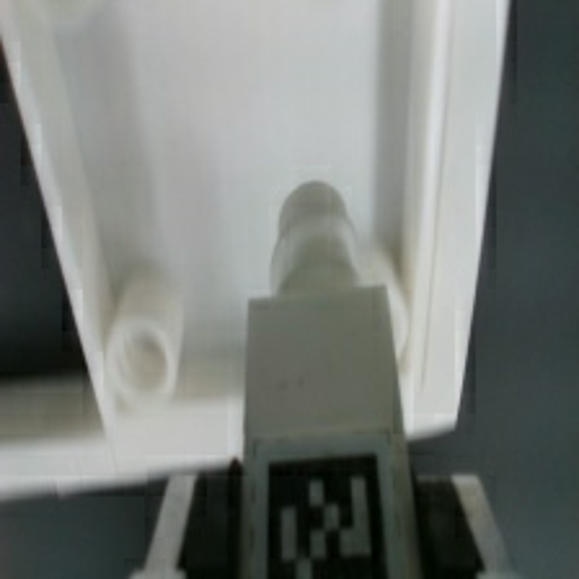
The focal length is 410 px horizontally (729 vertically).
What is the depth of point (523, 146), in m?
0.206
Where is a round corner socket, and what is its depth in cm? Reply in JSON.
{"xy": [140, 363], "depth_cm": 21.0}
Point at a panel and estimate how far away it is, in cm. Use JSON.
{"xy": [156, 156], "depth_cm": 19.5}
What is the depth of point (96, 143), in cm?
19.0
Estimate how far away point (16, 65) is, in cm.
15.1
